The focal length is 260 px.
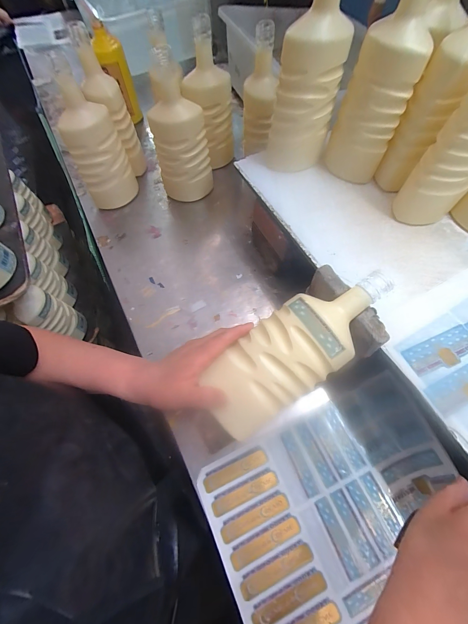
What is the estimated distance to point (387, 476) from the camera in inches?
14.20

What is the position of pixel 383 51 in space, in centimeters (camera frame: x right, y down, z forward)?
(17.8, -31.1, 31.5)

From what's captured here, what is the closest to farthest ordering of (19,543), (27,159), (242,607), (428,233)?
(19,543) < (242,607) < (428,233) < (27,159)

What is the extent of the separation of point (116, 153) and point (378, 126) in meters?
0.454

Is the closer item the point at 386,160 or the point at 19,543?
the point at 19,543

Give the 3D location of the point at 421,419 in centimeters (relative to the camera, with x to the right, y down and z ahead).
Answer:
(24.8, 14.2, 34.9)

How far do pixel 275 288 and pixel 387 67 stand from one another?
329mm

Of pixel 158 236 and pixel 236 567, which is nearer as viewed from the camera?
pixel 236 567

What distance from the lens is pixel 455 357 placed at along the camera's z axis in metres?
0.312

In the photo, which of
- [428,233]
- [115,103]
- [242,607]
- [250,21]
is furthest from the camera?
[250,21]

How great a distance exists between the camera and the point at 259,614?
0.304 metres

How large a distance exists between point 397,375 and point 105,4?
1.254m

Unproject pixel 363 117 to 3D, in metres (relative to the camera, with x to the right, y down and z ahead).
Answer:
(0.185, -0.277, 0.377)

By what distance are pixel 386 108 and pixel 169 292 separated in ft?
1.408

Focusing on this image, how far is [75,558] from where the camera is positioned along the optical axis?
0.642 feet

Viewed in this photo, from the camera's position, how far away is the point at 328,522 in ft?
1.118

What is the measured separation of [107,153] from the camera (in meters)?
0.490

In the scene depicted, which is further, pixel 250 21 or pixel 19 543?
pixel 250 21

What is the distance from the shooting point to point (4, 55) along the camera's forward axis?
2.963ft

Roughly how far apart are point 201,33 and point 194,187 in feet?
0.769

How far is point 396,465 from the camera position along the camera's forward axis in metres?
0.356

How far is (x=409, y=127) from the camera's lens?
0.373 m

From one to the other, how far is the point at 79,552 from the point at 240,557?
21.7cm
